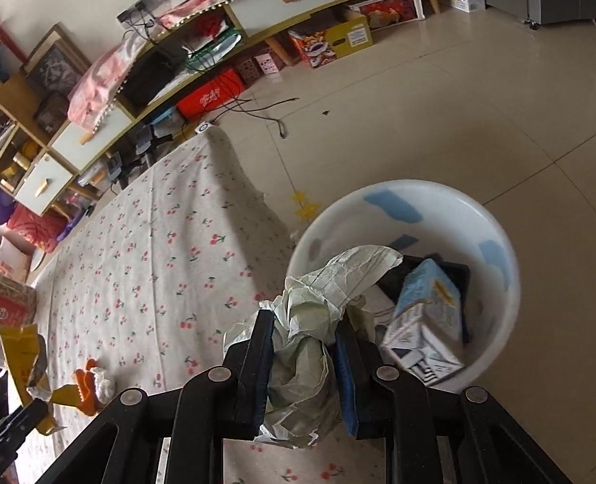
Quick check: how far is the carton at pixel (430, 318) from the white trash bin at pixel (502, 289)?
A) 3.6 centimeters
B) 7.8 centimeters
B
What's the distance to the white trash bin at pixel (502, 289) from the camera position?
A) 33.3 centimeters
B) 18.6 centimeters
B
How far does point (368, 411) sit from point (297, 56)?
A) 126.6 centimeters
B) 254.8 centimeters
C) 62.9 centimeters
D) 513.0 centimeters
A
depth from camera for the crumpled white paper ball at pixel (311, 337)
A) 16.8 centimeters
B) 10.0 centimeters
B
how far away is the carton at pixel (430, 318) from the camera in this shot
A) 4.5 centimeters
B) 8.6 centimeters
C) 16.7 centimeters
C
